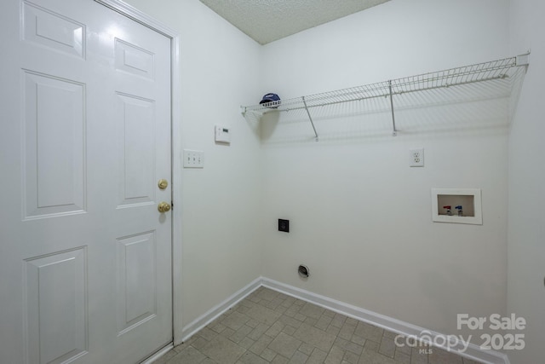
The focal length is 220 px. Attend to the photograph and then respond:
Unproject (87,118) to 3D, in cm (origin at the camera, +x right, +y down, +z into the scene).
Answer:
(-91, -31, 110)

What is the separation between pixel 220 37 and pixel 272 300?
89.9 inches

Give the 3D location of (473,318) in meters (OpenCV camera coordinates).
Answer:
(1.26, 0.85, 1.40)

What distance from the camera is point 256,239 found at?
7.31ft

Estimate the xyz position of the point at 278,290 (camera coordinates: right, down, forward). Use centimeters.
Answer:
(5, 105, 217)

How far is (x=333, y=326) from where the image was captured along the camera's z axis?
1.66 meters

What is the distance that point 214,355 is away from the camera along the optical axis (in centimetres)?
142

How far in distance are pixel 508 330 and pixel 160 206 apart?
2.17 metres

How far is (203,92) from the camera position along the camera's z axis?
167 cm

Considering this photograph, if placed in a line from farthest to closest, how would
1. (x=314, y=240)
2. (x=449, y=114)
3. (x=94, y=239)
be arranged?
(x=314, y=240)
(x=449, y=114)
(x=94, y=239)

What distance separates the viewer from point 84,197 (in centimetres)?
110

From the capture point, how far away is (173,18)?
1450mm

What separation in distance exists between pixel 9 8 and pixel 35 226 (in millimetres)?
888

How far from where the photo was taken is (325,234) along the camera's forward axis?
191 cm

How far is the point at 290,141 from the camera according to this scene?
2.06 metres

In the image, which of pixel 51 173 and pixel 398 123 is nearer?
pixel 51 173

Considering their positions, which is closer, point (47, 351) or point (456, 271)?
point (47, 351)

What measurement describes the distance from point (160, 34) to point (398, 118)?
65.8 inches

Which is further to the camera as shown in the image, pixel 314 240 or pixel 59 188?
pixel 314 240

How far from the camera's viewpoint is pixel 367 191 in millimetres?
1706

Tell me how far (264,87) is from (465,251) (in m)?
2.06

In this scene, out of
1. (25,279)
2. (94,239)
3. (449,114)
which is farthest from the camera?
(449,114)

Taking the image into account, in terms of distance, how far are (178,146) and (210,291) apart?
3.75 ft
